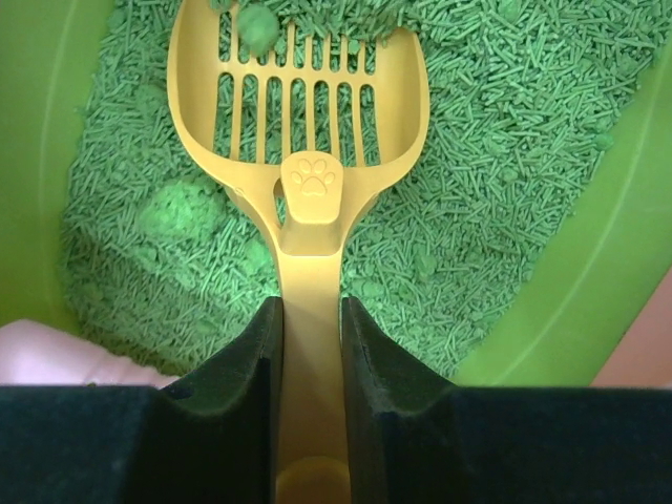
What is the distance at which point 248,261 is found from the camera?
9.27 inches

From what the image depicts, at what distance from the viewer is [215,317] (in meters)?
0.249

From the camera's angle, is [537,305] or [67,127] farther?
[537,305]

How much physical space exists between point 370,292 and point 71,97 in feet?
0.569

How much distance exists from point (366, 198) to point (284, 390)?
0.069 meters

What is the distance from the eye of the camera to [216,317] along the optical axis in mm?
249

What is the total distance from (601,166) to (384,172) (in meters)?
0.136

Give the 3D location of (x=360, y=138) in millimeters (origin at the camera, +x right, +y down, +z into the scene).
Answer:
(10, -48, 193)

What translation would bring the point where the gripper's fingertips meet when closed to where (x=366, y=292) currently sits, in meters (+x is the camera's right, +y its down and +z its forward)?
(0.024, 0.004, 0.097)

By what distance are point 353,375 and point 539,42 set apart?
0.182 meters

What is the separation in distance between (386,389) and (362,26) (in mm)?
171

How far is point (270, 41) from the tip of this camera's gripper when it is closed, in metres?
0.115

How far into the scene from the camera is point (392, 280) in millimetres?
246

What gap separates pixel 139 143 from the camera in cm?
21.3

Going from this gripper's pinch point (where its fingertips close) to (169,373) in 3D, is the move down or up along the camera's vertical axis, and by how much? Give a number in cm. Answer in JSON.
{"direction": "down", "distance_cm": 5.3}

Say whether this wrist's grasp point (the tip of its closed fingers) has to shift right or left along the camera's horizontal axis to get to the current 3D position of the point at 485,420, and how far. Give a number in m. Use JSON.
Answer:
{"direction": "right", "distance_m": 0.019}

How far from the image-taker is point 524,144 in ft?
0.720

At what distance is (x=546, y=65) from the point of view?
210 mm

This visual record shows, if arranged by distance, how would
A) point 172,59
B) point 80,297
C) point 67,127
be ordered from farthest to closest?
point 80,297, point 67,127, point 172,59

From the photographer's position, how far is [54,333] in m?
0.185

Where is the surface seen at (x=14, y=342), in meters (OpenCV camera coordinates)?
(-0.126, 0.035, 0.171)

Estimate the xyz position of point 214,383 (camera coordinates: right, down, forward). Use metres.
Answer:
(-0.021, 0.023, 0.078)

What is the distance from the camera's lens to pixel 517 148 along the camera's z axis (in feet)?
0.718

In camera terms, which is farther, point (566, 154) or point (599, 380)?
point (566, 154)

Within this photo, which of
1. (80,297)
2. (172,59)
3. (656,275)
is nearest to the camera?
(172,59)

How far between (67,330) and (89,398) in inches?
9.62

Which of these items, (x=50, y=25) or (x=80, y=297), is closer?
(x=50, y=25)
